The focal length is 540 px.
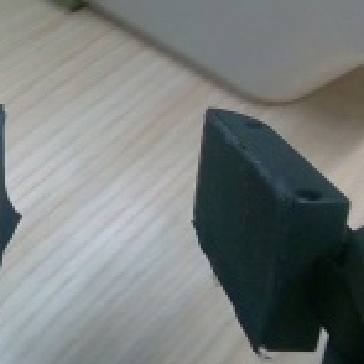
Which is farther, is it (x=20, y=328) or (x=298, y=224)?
(x=20, y=328)

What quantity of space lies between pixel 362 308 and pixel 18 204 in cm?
11.9

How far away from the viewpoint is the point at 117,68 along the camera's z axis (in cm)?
20.7

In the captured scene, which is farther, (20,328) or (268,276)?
(20,328)

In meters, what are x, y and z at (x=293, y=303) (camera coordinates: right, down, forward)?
(0.015, 0.017, 0.085)

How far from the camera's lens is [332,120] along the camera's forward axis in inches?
7.68

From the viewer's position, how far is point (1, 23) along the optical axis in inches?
8.78

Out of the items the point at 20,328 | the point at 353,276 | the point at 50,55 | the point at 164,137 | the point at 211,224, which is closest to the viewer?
the point at 353,276

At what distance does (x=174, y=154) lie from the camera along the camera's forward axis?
0.598 ft

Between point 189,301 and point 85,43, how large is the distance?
0.382 feet

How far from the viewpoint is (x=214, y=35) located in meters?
0.188

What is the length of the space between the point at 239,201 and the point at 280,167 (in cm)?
1.0

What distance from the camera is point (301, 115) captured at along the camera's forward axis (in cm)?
19.6

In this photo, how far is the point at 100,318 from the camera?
147 mm

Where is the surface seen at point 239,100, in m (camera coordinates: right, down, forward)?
(0.019, -0.029, 0.199)

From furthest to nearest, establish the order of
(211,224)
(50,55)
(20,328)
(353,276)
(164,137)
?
(50,55) → (164,137) → (20,328) → (211,224) → (353,276)

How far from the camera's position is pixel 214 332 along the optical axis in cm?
14.8

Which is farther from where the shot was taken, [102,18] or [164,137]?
[102,18]

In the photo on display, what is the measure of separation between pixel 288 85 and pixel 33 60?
0.097m

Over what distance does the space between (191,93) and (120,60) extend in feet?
0.107

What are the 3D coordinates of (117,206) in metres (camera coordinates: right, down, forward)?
(-0.020, 0.008, 0.168)

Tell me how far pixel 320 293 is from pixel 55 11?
0.186m

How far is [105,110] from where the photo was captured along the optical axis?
0.193 metres
